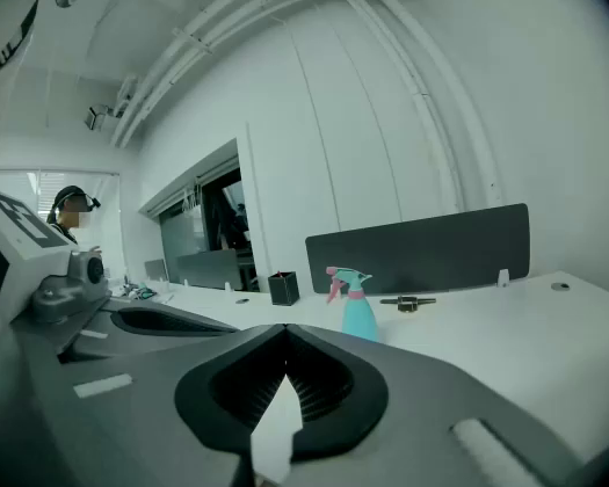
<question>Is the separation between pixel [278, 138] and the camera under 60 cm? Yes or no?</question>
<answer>No</answer>
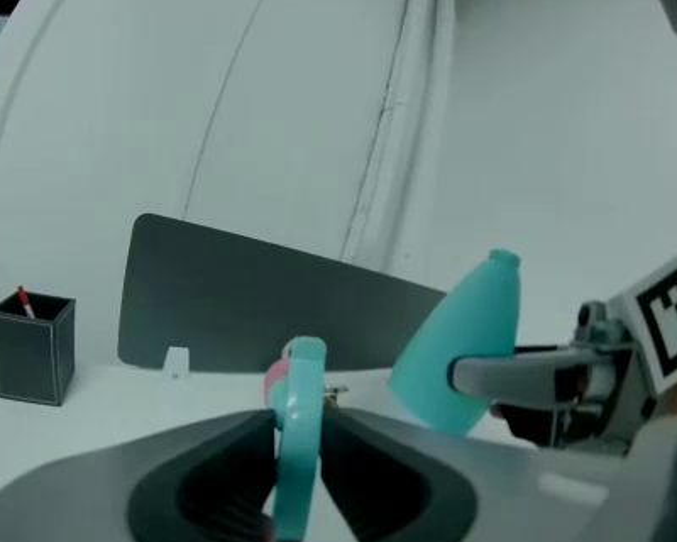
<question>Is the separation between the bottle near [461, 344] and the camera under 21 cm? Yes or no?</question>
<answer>Yes</answer>
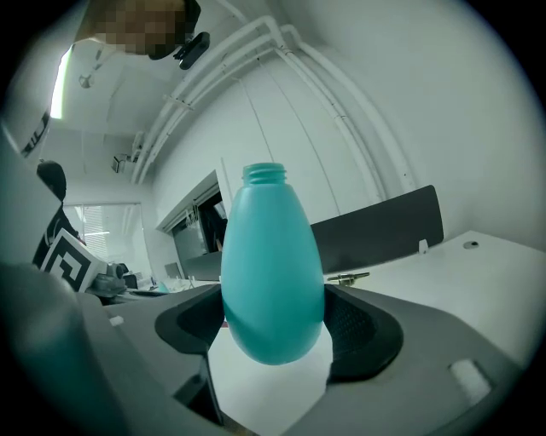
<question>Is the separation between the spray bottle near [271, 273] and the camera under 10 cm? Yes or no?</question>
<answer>Yes</answer>
